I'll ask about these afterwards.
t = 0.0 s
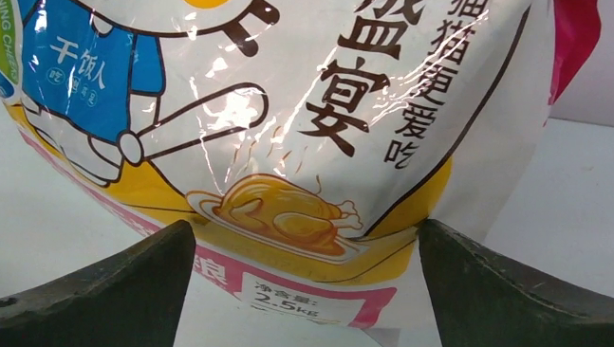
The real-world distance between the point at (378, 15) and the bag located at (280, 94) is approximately 0.033 m.
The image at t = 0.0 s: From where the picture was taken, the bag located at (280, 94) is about 0.116 m away.
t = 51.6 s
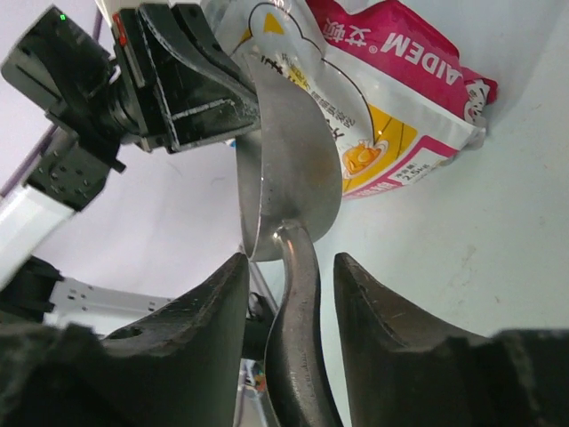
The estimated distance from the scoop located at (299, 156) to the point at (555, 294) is 0.257 m.
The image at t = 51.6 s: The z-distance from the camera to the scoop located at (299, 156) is 0.180 m.
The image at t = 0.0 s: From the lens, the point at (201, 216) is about 0.136 m away.
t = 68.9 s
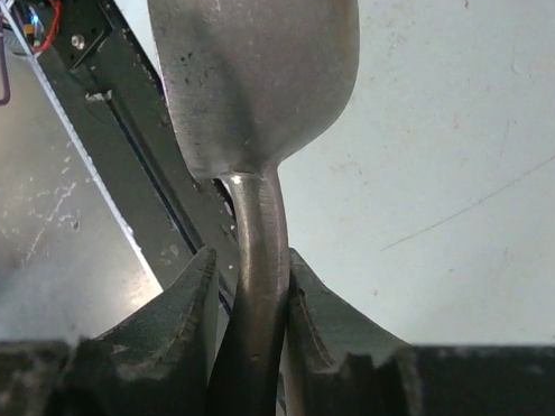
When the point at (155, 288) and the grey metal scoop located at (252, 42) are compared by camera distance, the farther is the point at (155, 288).
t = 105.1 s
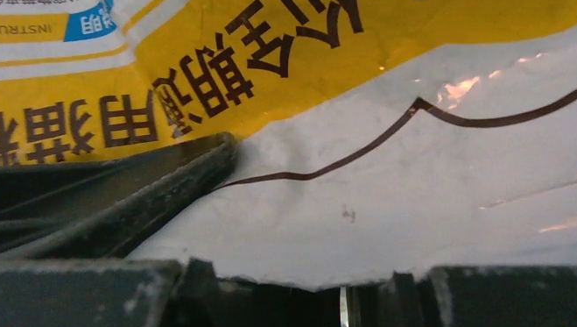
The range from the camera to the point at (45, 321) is 0.034 m.
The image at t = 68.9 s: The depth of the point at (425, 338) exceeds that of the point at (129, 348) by 0.318 m.
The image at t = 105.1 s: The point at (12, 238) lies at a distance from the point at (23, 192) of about 0.021 m.
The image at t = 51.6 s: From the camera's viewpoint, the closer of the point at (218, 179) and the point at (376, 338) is the point at (376, 338).
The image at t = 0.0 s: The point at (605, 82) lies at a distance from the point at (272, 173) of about 0.385 m.
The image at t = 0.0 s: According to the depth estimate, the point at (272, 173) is 0.119 m from the camera.
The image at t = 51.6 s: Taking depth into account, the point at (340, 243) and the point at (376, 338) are 0.510 m apart.
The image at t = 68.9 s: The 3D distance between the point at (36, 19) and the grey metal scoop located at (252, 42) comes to 0.512 m.
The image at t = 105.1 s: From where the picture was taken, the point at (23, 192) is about 0.094 m away.
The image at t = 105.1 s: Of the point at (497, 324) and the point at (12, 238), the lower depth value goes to the point at (497, 324).
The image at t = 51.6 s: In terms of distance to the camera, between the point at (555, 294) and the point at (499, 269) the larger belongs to the point at (499, 269).
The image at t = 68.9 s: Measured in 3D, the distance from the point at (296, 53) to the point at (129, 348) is 0.060 m.
